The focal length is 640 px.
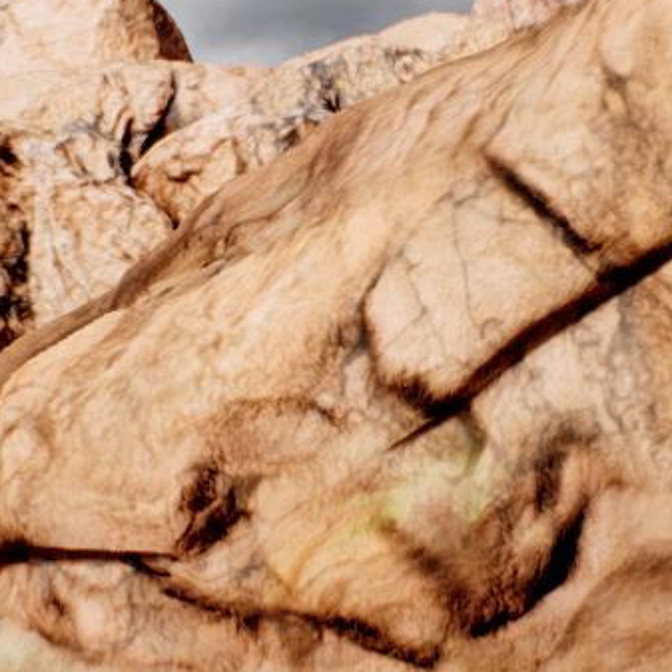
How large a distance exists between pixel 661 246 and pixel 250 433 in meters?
4.57

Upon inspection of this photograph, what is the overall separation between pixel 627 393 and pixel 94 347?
5585 millimetres

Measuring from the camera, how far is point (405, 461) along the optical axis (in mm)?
6787

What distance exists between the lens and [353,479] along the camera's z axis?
6.80 meters

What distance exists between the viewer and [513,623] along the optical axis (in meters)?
6.67

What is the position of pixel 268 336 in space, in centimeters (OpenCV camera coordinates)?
(-68, -3, 651)

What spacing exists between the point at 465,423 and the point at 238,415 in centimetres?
236

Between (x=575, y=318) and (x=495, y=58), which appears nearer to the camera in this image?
(x=575, y=318)

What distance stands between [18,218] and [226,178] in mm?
11803

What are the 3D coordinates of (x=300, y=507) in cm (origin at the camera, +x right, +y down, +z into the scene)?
(-37, 174, 693)

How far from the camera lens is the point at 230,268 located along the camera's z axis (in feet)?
23.9

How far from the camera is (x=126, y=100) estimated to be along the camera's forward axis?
39302 mm

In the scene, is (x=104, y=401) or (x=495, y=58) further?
(x=495, y=58)

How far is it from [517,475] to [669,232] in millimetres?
2834

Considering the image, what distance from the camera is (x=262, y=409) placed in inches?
263

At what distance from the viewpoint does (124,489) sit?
261 inches

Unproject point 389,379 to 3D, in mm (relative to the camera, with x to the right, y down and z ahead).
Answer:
(551, 411, 6577)

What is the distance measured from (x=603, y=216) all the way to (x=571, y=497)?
9.31 ft

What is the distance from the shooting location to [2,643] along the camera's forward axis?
327 inches

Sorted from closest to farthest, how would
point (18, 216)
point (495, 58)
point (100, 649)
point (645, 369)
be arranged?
point (645, 369)
point (100, 649)
point (495, 58)
point (18, 216)

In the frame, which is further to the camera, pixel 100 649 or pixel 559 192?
pixel 100 649

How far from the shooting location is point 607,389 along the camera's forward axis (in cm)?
653

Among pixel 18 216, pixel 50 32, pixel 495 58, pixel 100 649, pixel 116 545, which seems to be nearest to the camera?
pixel 116 545
